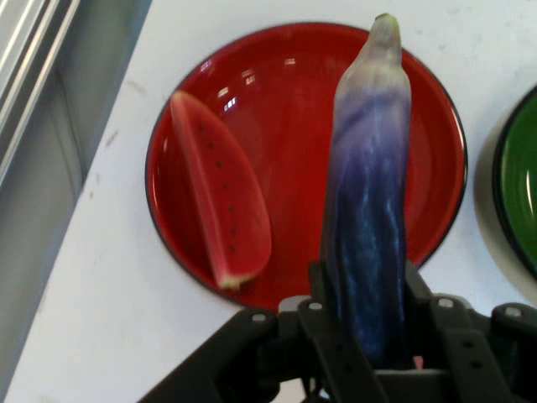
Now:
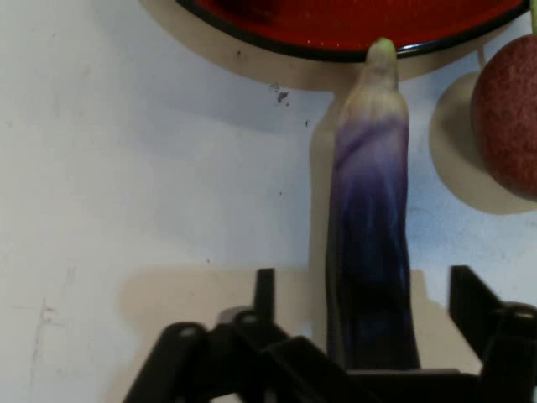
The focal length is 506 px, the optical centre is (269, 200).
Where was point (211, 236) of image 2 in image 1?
out of view
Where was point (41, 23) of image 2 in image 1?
[111, 283]
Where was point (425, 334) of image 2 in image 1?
out of view
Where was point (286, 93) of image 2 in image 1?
hidden
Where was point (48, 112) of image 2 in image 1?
[114, 342]
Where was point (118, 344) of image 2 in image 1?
out of view
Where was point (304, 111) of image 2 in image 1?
hidden
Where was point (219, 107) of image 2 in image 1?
hidden
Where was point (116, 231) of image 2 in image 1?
out of view
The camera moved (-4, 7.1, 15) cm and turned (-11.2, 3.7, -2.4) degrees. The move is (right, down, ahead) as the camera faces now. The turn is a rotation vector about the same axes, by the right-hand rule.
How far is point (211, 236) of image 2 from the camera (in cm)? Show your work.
Match in image 1: out of view, so can't triangulate
Estimated depth ≈ 24.2 cm
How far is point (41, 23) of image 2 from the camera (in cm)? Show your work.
Match in image 1: (111, 283)
Lens distortion: small
Without the rotation = (111, 283) rotated by (11.2, -3.7, 2.4) degrees = (75, 177)
Disparity in y = 177 - 23 = 154 px
Pixels from centre = 177 - 200 = -23 px
Depth = (focal length × move down - pixels from centre × move ahead) / disparity = (506 × 7.1 - (-23) × 15) / 154 = (3592.6 - (-345)) / 154 = 3937.6 / 154 = 25.6 cm
